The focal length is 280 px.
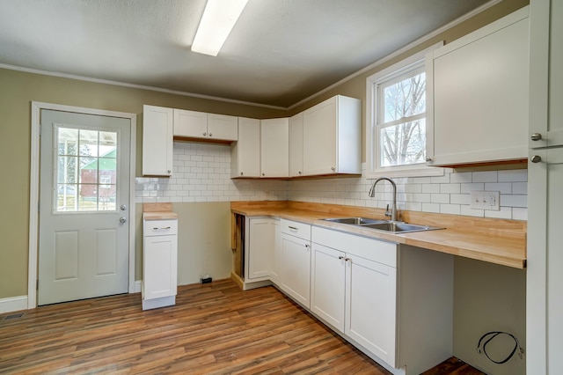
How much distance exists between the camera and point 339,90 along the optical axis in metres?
3.15

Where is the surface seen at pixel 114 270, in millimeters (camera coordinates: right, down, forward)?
(-1918, 957, 3168)

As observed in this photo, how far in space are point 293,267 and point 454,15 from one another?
2.48 meters

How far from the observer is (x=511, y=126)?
4.69ft

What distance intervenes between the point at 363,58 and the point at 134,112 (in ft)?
8.61

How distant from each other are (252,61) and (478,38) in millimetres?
1815

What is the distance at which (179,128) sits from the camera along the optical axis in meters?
3.20

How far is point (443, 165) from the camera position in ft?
5.84

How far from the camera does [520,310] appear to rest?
164 cm

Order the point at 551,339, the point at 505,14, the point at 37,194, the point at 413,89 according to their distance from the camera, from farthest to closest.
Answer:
the point at 37,194 > the point at 413,89 > the point at 505,14 > the point at 551,339

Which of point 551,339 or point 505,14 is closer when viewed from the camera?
point 551,339

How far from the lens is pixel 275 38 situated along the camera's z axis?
2246 mm

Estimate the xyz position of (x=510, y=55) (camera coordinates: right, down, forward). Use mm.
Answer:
(1204, -695, 1446)

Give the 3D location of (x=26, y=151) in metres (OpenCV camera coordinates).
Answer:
(-2.60, -0.36, 2.81)

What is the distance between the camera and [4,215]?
273 centimetres

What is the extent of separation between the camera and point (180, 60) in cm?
264

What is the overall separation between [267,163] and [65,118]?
2.28 meters

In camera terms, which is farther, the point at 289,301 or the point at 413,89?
the point at 289,301

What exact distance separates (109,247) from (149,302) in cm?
86

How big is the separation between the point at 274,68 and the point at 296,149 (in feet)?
3.30

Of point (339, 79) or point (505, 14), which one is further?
point (339, 79)

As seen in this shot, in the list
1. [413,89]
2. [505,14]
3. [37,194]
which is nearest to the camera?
[505,14]

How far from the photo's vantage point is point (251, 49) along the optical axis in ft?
7.98
